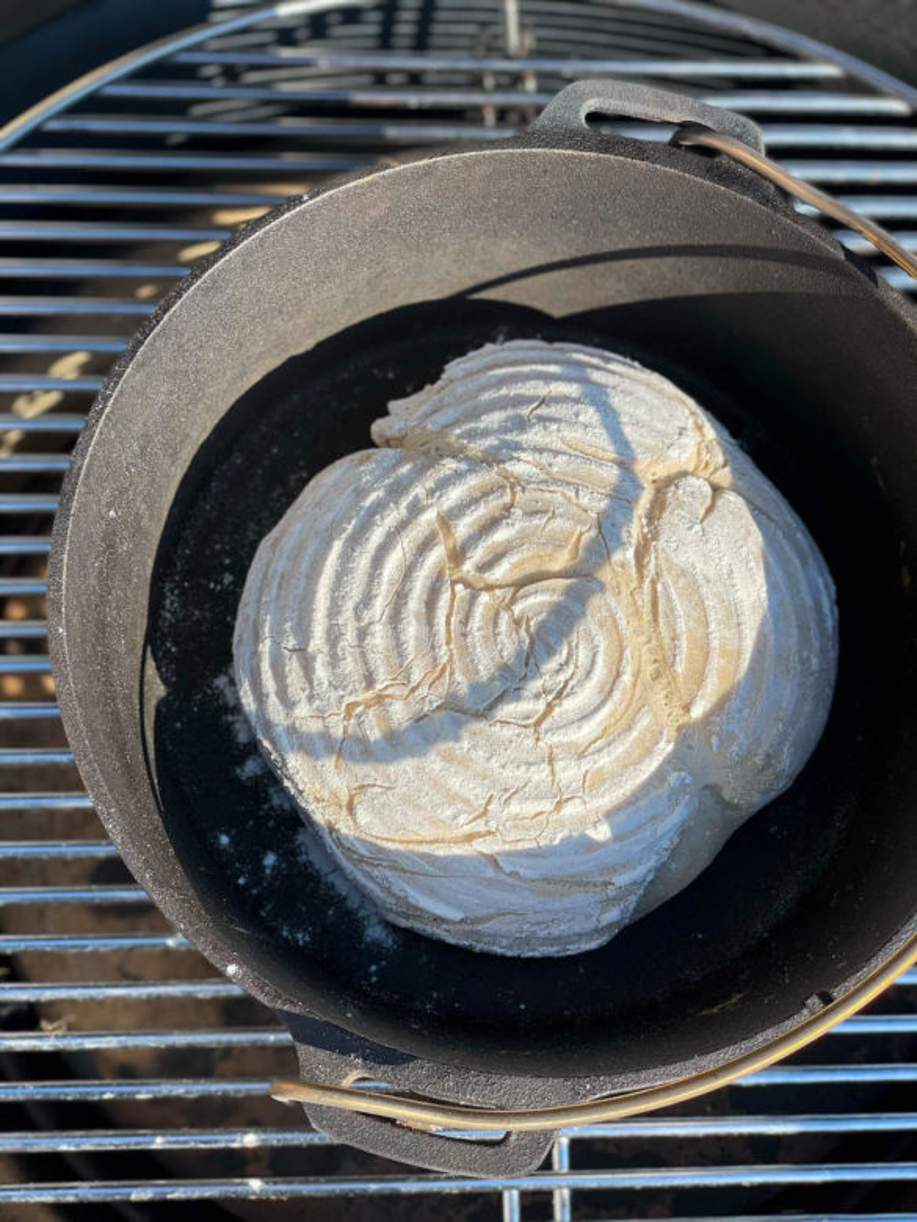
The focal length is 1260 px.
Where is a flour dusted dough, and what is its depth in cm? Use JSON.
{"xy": [536, 647], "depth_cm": 44.7}
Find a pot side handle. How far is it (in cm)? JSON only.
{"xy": [394, 1136], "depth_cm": 42.6}
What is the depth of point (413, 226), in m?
0.48
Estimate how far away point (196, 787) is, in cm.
50.2
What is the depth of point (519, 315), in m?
0.53
